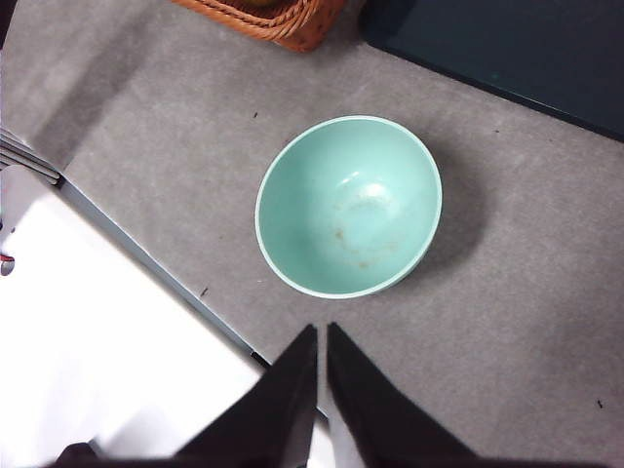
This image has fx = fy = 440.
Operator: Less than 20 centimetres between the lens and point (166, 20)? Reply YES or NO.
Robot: NO
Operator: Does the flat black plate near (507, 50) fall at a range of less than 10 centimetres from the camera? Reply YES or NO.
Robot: NO
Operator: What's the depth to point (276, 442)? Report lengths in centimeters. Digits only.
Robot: 7
